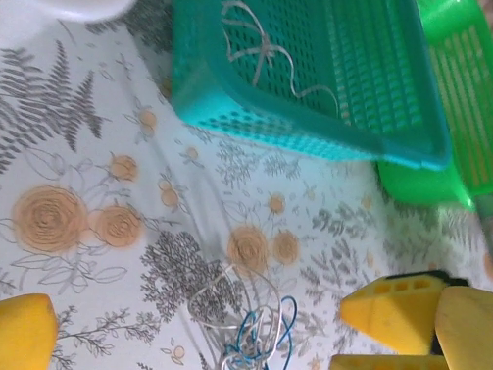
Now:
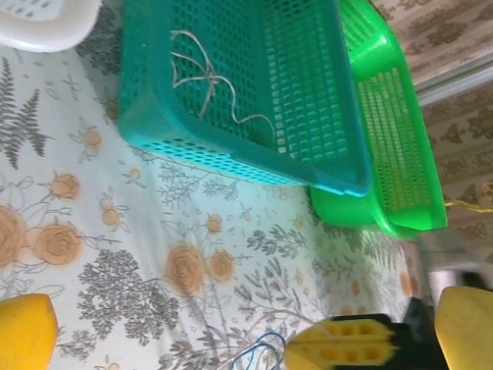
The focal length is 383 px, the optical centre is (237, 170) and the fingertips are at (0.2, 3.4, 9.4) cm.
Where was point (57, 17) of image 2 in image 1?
out of view
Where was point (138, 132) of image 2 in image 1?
[193, 108]
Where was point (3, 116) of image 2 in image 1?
[60, 99]
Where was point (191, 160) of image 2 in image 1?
[250, 137]
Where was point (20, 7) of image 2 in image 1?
out of view
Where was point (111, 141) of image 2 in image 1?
[166, 121]
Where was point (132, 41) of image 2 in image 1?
[183, 16]
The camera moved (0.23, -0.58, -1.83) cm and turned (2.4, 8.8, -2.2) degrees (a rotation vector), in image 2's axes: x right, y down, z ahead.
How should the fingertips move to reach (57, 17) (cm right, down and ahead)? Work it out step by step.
Match in image 1: out of view, so can't triangulate
Depth by eye ≈ 17.9 cm
Right of the camera = (x - centre x) * depth / focal length = (57 - 237) * 17.9 / 383 = -8.4 cm
Down from the camera = (y - centre y) * depth / focal length = (17 - 170) * 17.9 / 383 = -7.2 cm
Offset = (right, down, depth) - fingertips = (-8.4, -7.2, 17.9) - (0.2, 3.4, 9.4) = (-8.6, -10.6, 8.5) cm
Between the fingers? no
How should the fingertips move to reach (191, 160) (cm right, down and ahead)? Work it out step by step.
Match in image 1: (250, 137)
Lens distortion: small
With the camera's turn undone = (250, 137) rotated by (-2.4, -8.8, 2.2) degrees = (192, 152)
Disparity in y = 152 - 160 = -8 px, too small to triangulate
Depth by eye ≈ 33.6 cm
Right of the camera = (x - centre x) * depth / focal length = (191 - 237) * 33.6 / 383 = -4.0 cm
Down from the camera = (y - centre y) * depth / focal length = (160 - 170) * 33.6 / 383 = -0.9 cm
Offset = (right, down, depth) - fingertips = (-4.0, -0.9, 33.6) - (0.2, 3.4, 9.4) = (-4.2, -4.3, 24.2) cm
Between the fingers? no
